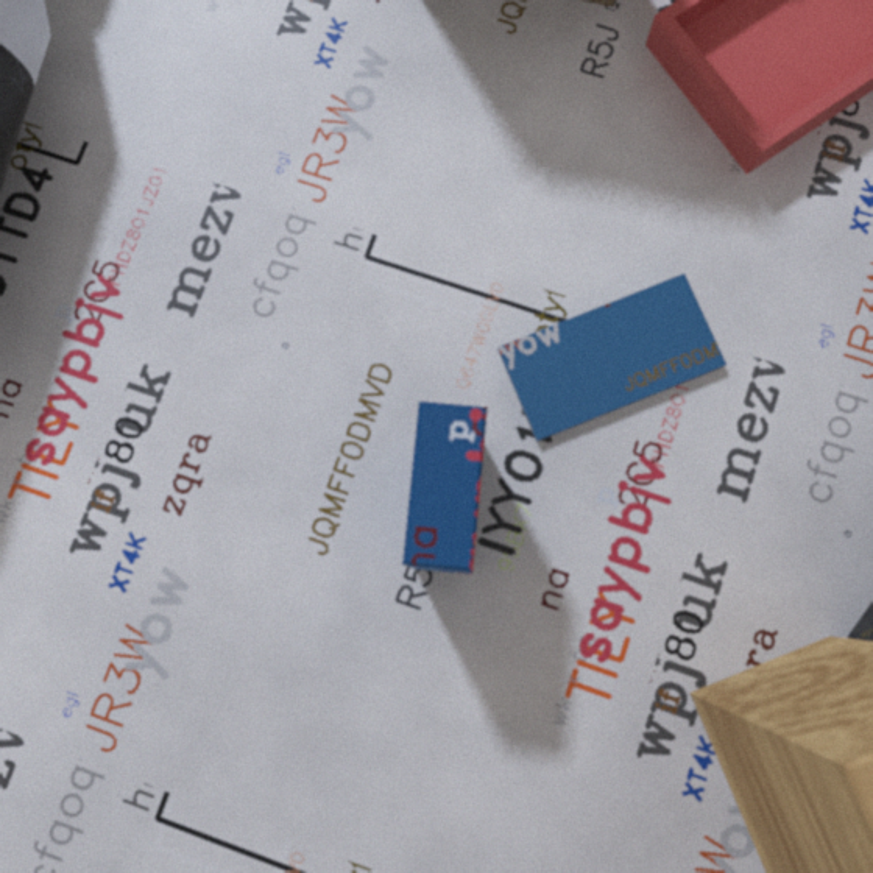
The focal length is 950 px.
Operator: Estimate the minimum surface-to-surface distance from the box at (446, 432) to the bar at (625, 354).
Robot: 0.6 inches
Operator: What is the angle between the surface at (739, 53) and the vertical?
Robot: 90 deg
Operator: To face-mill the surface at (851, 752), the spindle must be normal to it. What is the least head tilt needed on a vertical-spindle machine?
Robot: 89 deg
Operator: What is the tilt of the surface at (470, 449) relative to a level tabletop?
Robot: 0 deg
